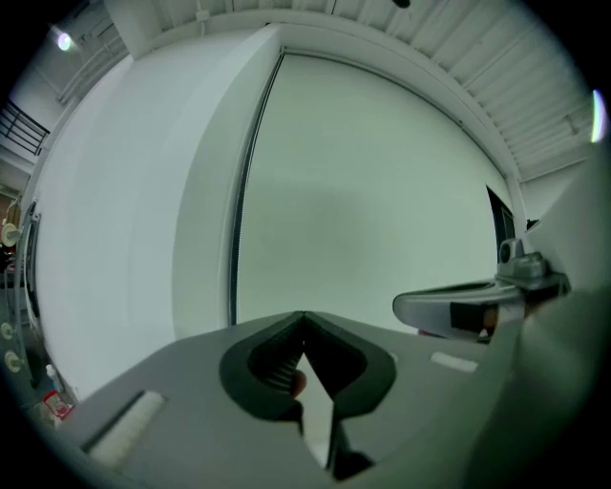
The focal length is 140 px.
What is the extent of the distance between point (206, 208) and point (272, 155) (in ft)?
0.88

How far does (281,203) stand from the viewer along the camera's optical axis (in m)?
0.36

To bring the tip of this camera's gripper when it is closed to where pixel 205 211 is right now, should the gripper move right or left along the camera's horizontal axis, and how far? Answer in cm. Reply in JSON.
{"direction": "left", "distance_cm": 16.6}

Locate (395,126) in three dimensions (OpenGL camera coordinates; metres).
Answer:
(0.422, 0.541, -0.484)

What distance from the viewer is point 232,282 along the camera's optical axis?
0.32m

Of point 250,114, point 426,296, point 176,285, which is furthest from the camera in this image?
point 250,114

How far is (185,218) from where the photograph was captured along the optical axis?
155 mm

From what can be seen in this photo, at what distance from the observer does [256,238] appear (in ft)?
1.11

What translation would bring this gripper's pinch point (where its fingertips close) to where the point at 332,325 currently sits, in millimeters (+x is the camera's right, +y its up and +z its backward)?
(9, 5, 31)

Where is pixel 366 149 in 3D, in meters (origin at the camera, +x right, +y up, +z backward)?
(0.217, 0.332, -0.427)

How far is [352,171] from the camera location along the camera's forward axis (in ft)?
1.32

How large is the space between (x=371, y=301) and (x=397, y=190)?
0.37m

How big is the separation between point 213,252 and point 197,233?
0.06 metres

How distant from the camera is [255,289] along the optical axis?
0.32m

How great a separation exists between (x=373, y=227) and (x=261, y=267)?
324 mm

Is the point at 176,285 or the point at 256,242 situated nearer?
the point at 176,285

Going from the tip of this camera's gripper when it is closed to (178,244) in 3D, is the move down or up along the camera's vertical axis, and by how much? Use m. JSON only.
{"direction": "up", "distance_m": 0.052}

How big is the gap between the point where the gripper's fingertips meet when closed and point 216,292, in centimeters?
22.9

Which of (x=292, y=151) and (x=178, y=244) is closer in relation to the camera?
(x=178, y=244)

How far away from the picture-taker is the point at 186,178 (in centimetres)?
14.6

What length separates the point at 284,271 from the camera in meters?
0.34

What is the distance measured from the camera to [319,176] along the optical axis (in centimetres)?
38.3

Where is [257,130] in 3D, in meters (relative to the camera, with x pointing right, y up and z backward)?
(-0.144, 0.353, -0.367)

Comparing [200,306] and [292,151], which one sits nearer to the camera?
[200,306]

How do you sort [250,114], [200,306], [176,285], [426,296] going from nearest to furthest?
[426,296] < [176,285] < [200,306] < [250,114]

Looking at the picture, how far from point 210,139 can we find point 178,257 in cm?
18.8

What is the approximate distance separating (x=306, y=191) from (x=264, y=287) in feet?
0.88
